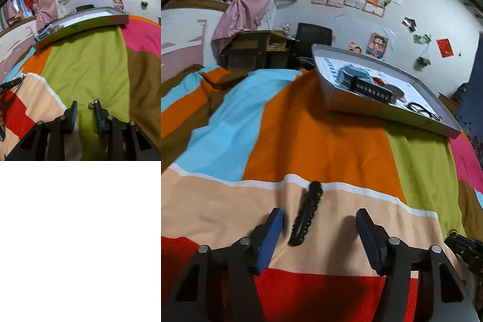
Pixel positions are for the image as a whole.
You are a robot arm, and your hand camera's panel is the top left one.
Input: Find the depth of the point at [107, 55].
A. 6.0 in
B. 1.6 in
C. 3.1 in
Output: A
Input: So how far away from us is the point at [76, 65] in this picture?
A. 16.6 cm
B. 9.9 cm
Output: A
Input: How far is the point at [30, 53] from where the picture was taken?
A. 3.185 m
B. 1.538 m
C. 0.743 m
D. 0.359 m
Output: C
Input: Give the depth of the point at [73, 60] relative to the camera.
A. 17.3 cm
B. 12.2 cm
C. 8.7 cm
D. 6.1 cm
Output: A
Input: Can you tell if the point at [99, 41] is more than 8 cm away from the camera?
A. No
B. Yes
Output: B
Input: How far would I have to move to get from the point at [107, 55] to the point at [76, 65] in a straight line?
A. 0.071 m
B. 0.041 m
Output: A
